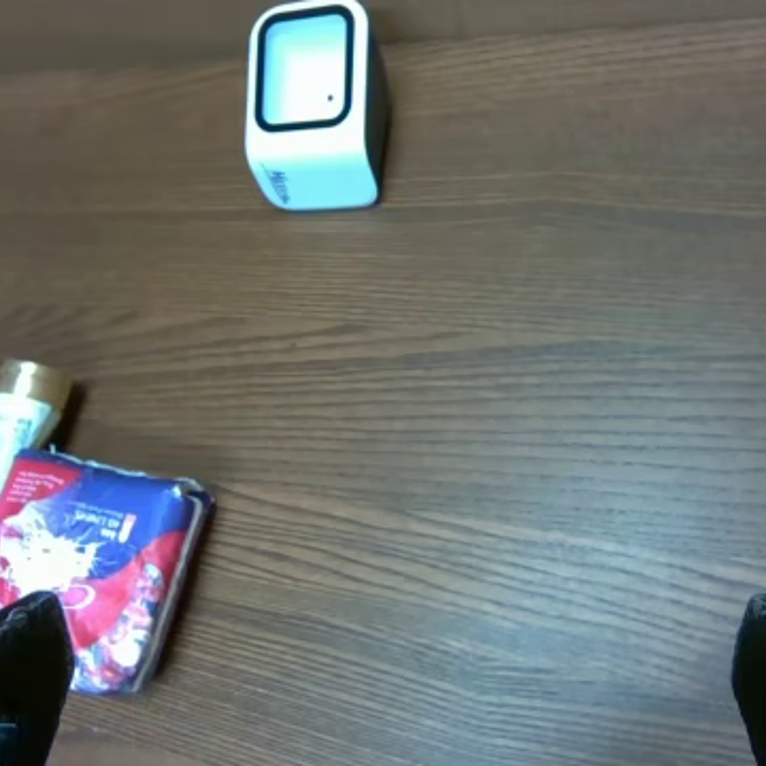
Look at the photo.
If you ran np.flipud on the photo, which side would the white tube appear on, left or right?
left
Which direction, left or right, in the camera's frame, would you tell someone to slide the gripper so it sits level with the white tube side to side?
left
